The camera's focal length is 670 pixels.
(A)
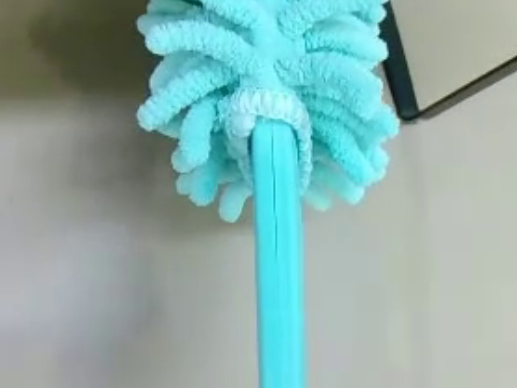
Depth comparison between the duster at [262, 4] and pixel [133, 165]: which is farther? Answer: pixel [133, 165]
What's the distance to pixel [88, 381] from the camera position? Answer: roughly 208 millimetres
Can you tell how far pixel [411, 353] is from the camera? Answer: roughly 261 millimetres
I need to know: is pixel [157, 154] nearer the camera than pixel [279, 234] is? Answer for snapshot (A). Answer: no
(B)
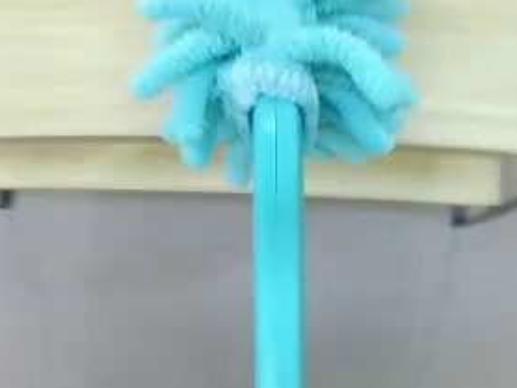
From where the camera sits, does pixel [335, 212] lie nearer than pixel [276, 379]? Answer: no
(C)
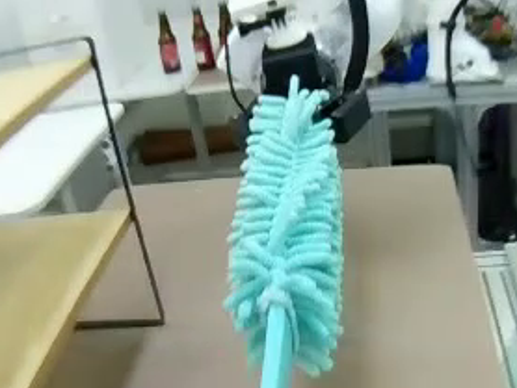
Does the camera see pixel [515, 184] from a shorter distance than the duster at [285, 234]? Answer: no
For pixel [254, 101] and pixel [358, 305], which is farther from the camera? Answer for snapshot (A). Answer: pixel [358, 305]
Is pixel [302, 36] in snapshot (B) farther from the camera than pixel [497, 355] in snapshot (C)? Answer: no
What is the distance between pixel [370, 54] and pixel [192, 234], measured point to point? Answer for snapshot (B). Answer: roughly 441 millimetres
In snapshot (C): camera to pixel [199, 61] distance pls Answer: roughly 2197 millimetres
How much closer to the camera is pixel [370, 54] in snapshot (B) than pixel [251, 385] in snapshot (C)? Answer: 558 millimetres
